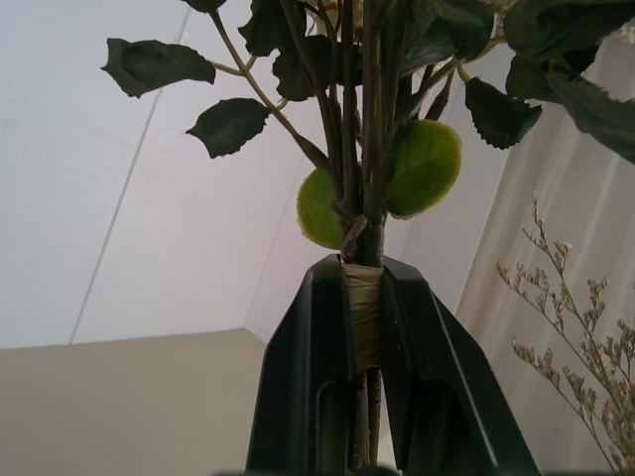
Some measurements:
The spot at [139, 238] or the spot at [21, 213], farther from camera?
The spot at [139, 238]
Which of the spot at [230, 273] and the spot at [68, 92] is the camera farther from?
The spot at [230, 273]
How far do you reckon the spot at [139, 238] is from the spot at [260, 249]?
30.7 cm
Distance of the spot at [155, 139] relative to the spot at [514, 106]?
54.3 cm
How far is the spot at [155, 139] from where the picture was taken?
55.6 cm
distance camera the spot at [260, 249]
85.4 cm
